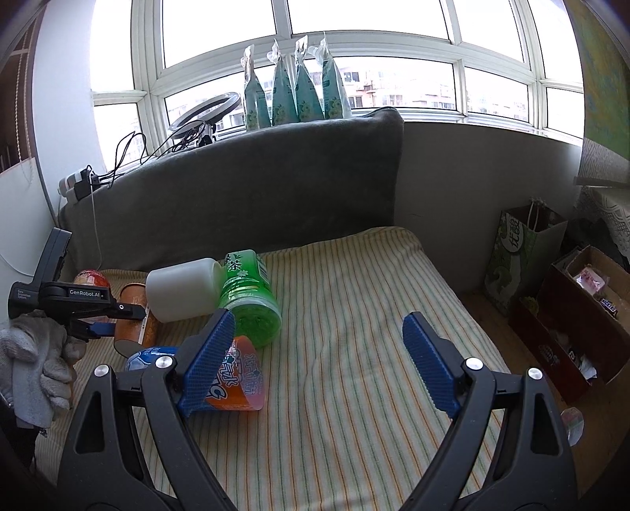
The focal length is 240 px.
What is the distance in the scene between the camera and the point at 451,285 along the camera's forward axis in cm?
54.5

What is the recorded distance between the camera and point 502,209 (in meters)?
0.437

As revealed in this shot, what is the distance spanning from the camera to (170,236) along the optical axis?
15.83 inches

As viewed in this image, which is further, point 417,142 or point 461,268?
point 461,268

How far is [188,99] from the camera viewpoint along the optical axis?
36.04 inches

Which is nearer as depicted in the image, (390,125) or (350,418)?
(350,418)

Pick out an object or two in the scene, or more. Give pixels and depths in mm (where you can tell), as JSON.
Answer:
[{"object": "grey sofa", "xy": [256, 177], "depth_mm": 376}, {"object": "bright bay window", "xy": [354, 47]}, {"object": "orange pouch", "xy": [236, 379], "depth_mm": 145}, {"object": "orange cup", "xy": [132, 326], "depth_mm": 211}]

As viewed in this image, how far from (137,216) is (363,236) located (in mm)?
425

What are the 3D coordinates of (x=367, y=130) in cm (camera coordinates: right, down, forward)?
(8.1, -18.9, 34.8)

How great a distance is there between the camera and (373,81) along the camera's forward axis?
948 mm

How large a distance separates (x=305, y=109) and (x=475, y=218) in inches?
17.72

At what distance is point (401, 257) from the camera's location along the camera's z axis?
0.320 m

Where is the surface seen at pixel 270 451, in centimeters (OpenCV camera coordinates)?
(-3.6, 15.9, 13.8)

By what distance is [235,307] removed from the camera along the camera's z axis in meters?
0.206

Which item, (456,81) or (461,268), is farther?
(456,81)

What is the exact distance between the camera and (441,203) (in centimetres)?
42.4

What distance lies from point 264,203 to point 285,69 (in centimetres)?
32.9

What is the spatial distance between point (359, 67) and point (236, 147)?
954mm
